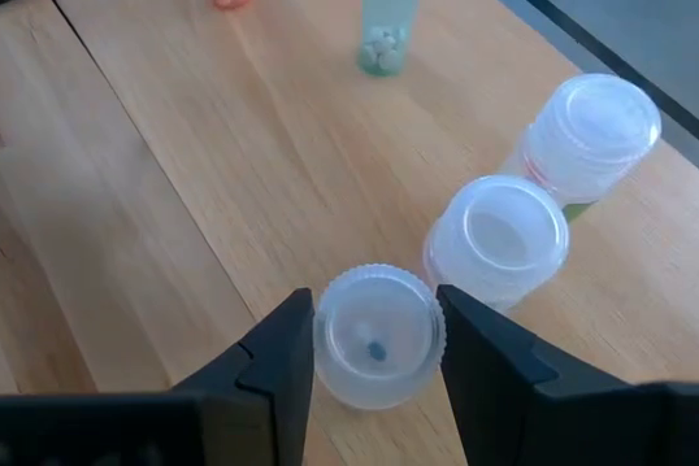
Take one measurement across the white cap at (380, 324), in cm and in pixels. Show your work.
Actual size ≈ 3.3 cm
Edge pixels: (380, 265), (380, 408)
Size in pixels = 408 - 265 = 143 px
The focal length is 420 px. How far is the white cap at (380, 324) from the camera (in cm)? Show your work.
Depth = focal length × actual size / size in pixels = 420 × 3.3 / 143 = 9.7 cm
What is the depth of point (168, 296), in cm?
30.7
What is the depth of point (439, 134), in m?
0.189
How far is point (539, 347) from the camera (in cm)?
7.3
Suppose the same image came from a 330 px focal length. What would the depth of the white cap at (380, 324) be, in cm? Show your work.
Depth = focal length × actual size / size in pixels = 330 × 3.3 / 143 = 7.6 cm
